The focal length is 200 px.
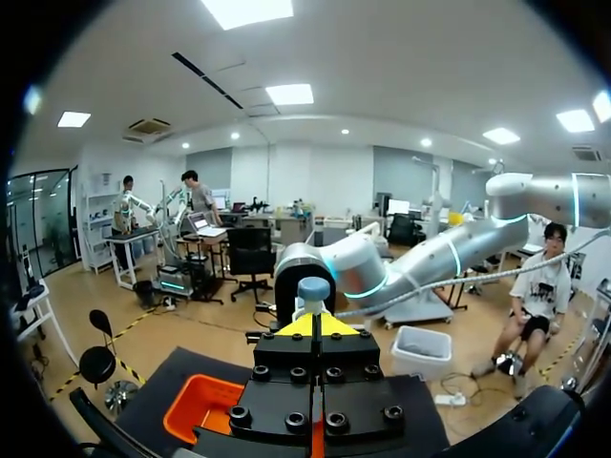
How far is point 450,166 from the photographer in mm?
4567

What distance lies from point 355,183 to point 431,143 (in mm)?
2138

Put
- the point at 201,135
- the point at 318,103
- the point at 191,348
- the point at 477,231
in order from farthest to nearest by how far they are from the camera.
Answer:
1. the point at 201,135
2. the point at 318,103
3. the point at 191,348
4. the point at 477,231

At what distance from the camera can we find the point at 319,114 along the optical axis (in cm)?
298.2

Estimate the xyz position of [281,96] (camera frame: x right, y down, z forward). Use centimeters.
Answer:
(-46.3, -194.8, 226.6)

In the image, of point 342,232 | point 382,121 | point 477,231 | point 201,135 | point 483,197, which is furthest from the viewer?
point 483,197

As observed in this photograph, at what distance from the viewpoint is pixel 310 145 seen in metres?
4.551

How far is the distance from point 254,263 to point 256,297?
15.51 inches

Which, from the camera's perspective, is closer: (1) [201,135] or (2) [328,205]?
(1) [201,135]

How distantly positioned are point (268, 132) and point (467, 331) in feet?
15.299

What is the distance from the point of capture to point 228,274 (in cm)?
278.9

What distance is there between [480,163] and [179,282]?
7.208m

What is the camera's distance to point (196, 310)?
5.973 ft

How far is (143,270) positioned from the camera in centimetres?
256.1

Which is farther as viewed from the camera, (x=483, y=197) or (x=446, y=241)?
(x=483, y=197)

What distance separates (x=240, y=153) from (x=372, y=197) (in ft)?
11.996

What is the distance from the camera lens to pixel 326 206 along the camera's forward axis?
4972 millimetres

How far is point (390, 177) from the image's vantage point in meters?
4.784

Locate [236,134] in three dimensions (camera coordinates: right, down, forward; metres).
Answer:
(-1.670, -2.221, 3.670)

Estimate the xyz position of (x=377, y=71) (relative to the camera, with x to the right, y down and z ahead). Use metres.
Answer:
(0.689, -1.842, 1.580)

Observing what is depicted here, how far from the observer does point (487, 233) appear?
12.38 inches

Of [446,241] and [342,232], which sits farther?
[342,232]

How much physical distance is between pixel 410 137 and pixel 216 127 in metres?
3.902
